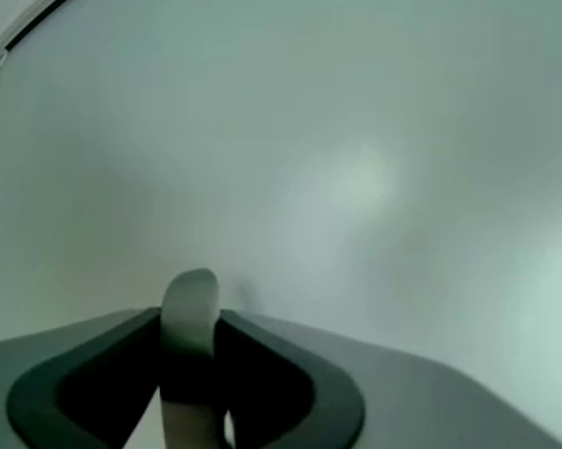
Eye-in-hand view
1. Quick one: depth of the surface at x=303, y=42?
0.177m
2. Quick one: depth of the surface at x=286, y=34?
0.181m
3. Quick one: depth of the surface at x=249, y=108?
0.173m
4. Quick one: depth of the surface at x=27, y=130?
0.210m
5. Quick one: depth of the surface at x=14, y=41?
0.291m
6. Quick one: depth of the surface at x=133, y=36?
0.212m
